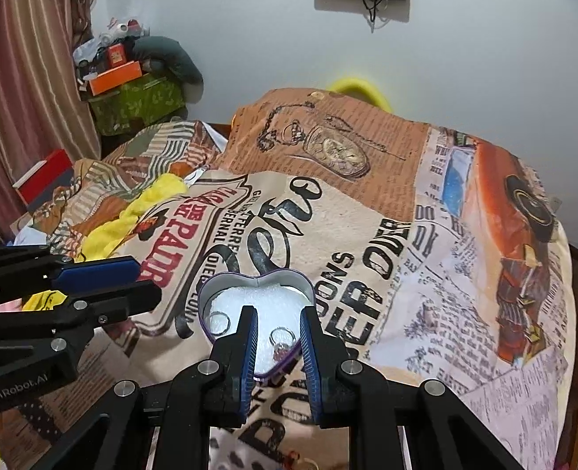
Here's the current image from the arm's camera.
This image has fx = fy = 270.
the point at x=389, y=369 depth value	0.19 meters
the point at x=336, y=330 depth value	0.24 meters
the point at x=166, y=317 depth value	0.23 meters
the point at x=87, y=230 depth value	0.55 meters
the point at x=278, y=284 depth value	0.25 meters
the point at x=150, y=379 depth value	0.18 meters
